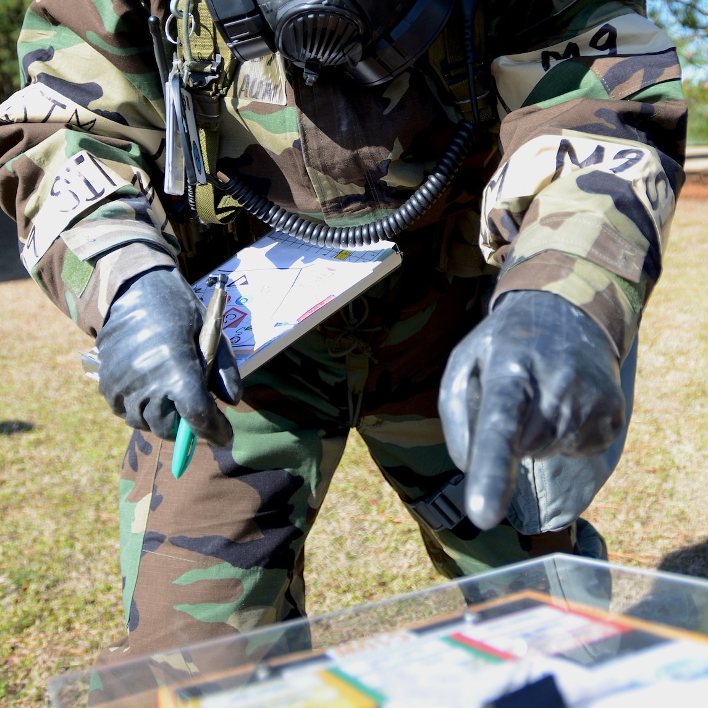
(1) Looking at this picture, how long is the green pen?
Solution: My estimate is 150mm.
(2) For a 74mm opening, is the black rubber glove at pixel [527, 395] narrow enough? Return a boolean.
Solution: False
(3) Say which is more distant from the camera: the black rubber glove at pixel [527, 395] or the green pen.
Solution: Farther: the green pen
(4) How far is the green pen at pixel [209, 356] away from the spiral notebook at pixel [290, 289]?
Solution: ~172mm
